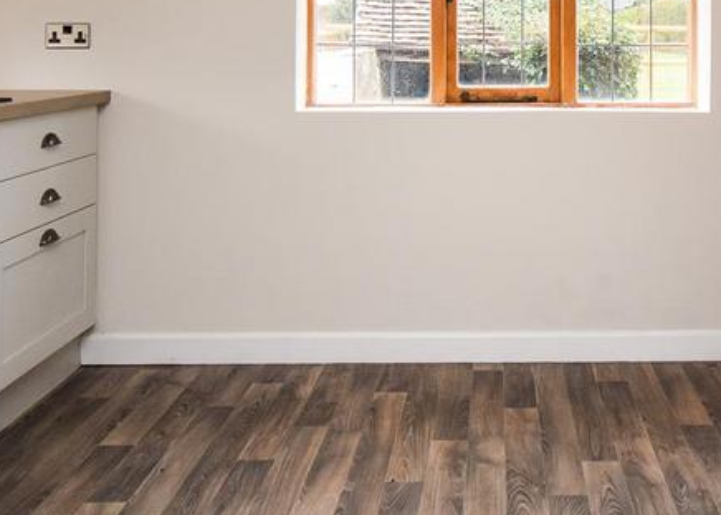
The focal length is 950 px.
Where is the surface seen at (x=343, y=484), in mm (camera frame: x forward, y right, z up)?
(2567, -36, -582)

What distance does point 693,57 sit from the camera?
3463mm

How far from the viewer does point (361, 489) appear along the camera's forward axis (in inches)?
99.6

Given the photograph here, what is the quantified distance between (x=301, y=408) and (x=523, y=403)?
71 cm

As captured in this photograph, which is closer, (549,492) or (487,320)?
(549,492)

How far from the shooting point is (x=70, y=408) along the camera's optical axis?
3.24m

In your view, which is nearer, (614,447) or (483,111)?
(614,447)

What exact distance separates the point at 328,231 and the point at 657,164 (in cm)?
123

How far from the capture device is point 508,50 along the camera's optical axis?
356 cm

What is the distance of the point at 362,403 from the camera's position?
3.16 meters

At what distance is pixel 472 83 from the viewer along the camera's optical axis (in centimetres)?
359

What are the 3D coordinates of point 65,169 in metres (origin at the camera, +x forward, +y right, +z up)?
(3.29, -0.98, 0.30)

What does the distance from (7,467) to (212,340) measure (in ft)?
3.19

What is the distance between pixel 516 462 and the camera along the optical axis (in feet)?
8.65

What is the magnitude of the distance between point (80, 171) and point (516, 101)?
160cm

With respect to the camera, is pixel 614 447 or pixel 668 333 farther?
pixel 668 333

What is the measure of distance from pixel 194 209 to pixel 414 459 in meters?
1.37

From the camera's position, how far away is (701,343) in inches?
135

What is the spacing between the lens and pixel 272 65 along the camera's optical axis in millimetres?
3471

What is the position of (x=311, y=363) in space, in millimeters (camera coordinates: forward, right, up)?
(3578, -167, -379)

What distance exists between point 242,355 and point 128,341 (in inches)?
16.5
